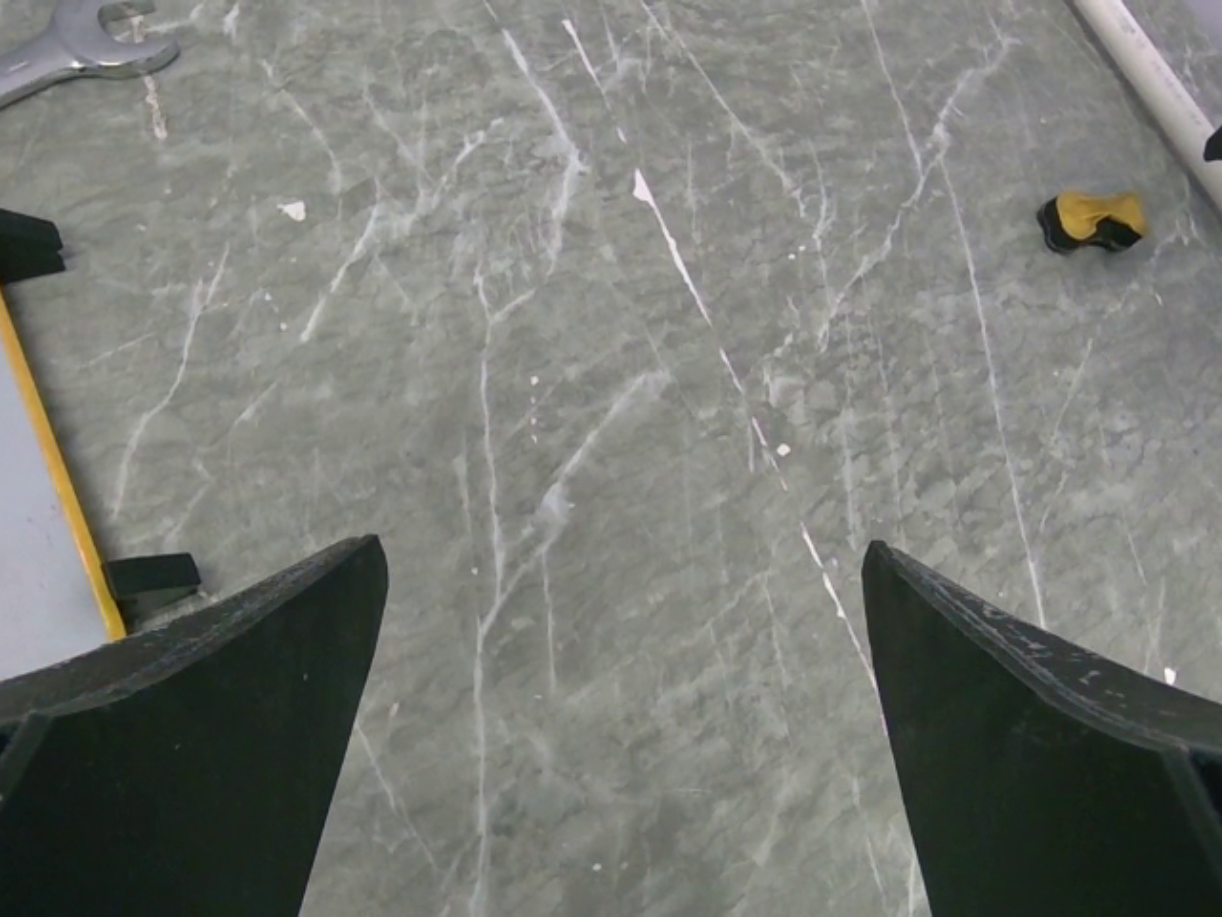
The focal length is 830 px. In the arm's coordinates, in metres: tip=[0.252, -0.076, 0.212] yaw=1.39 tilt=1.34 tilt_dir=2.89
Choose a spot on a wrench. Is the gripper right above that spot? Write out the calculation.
Wrench: at (71, 52)
Spot straight below the gripper: (486, 716)
Offset right in the picture ≈ -0.215 m
Offset up in the picture ≈ 0.273 m
Picture right, in the arm's axes = (cos(yaw), sin(yaw)) = (cos(1.39), sin(1.39)) = (0.180, 0.984)
Picture up, in the arm's axes = (-sin(yaw), cos(yaw)) = (-0.984, 0.180)
Move = offset right * picture right + offset up * picture up = -0.215 * (0.180, 0.984) + 0.273 * (-0.984, 0.180) = (-0.307, -0.162) m
New position = tip + move = (0.252, -0.076) + (-0.307, -0.162) = (-0.055, -0.238) m
Distance to move = sqrt((-0.307)^2 + (-0.162)^2) = 0.347 m
Lined up (within 0.02 m)? 0.347 >= 0.02, so no
